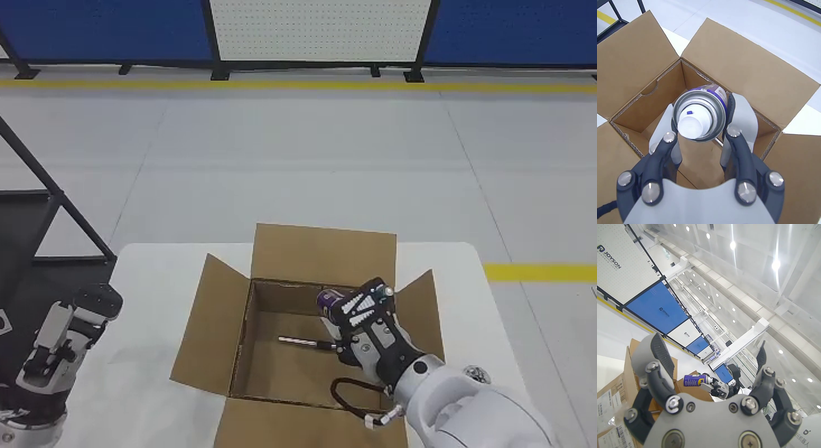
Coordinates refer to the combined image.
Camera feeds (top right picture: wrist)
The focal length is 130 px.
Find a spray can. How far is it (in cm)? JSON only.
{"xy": [699, 107], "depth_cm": 9.3}
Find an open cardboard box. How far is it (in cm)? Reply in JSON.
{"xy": [752, 64], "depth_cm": 29.6}
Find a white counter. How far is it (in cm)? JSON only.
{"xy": [818, 123], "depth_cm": 44.0}
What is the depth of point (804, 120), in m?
0.444
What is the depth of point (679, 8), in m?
1.569
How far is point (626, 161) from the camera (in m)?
0.237
